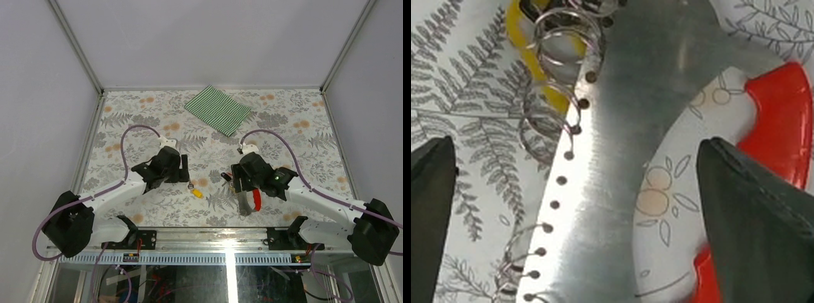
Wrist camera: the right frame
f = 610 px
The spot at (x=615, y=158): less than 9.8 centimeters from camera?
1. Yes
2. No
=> 2. No
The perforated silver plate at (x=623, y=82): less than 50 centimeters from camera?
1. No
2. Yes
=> 2. Yes
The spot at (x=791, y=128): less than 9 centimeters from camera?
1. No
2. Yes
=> 1. No
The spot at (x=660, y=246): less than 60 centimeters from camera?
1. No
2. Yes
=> 2. Yes
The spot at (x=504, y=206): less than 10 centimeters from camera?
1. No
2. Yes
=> 1. No
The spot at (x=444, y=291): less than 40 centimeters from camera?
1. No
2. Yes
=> 2. Yes
